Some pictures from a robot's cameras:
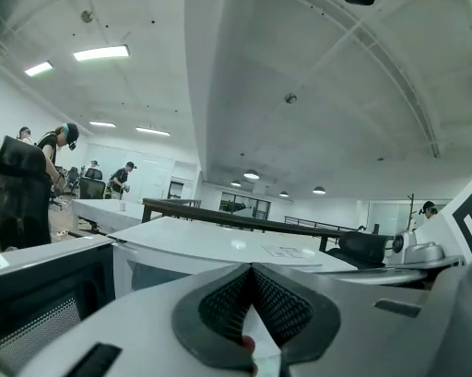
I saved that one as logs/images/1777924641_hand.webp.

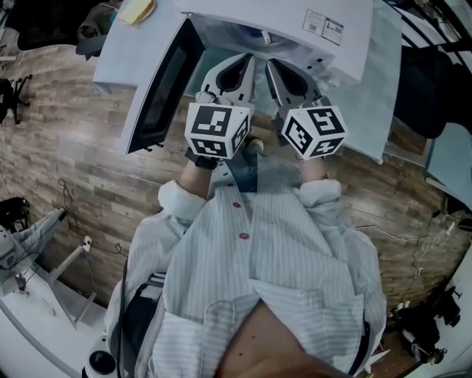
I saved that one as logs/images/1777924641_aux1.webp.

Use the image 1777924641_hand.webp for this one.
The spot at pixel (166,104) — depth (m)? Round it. 3.5 metres
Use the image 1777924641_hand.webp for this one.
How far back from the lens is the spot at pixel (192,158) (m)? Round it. 4.9 metres
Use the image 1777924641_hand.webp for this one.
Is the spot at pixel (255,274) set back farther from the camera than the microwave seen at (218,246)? No
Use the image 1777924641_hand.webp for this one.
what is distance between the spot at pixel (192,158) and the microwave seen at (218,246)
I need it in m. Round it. 5.1 metres
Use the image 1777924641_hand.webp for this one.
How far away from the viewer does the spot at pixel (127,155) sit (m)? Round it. 4.2 metres
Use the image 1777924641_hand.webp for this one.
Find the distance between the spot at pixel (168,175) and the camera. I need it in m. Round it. 4.6 metres
